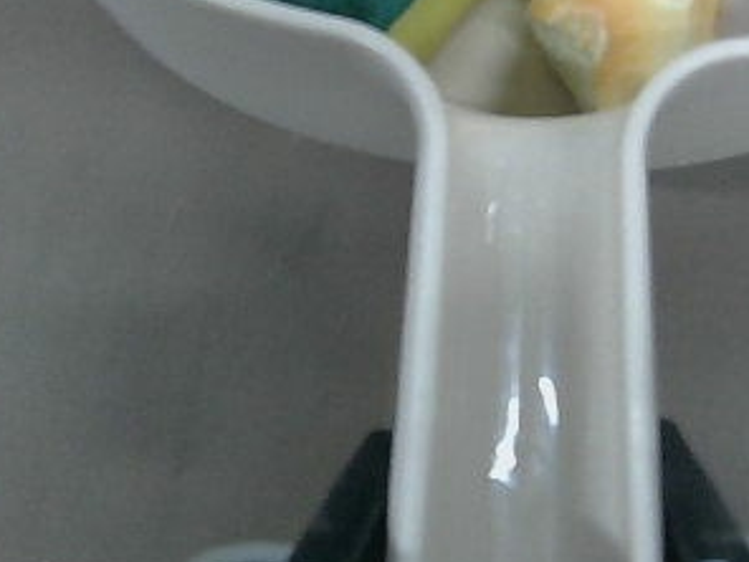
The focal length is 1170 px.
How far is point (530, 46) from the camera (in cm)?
20.8
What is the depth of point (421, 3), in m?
0.198
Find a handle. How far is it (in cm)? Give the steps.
Pixel: (525, 530)
Endpoints: (393, 480), (659, 480)
Apparent size = 659 - 393 = 266 px
Physical size ≈ 3.0 cm
Distance from the camera = focal length · physical size / apparent size = 1170 · 3.0 / 266 = 13.2 cm
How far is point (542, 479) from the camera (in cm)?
14.0
